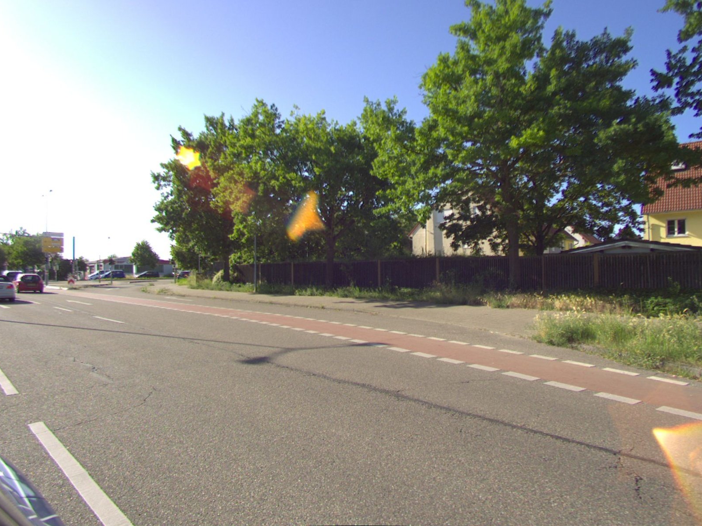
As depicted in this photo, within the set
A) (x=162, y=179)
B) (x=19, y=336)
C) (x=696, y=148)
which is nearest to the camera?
(x=19, y=336)

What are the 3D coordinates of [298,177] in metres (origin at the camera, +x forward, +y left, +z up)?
(21.64, 2.60, 4.11)

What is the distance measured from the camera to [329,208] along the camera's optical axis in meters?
27.1

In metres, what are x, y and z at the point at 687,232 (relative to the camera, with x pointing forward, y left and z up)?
(28.68, -22.45, 1.97)

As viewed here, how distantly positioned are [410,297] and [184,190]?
19597mm

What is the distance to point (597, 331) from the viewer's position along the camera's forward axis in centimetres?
933

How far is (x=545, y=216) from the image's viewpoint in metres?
20.0

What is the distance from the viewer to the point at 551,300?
50.5ft

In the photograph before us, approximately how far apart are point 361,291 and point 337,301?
3807 mm

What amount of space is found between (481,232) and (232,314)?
14452 millimetres

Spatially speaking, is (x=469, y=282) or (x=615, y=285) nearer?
(x=615, y=285)

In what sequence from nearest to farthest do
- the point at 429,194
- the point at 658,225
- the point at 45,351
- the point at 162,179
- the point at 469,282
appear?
1. the point at 45,351
2. the point at 429,194
3. the point at 469,282
4. the point at 658,225
5. the point at 162,179

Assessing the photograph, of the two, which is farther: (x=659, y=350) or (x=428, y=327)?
(x=428, y=327)

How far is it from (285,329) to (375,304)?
7752mm

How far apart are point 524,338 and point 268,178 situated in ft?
57.7

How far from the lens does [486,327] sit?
1235 centimetres

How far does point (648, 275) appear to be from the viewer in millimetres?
15857

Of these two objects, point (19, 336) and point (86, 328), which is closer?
point (19, 336)

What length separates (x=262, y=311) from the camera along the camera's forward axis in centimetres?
1776

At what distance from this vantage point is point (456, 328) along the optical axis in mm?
12116

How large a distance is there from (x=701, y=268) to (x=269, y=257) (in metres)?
29.5

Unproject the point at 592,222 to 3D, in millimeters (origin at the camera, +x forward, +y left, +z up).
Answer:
(21713, -12140, 1960)

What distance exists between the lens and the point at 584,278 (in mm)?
17348
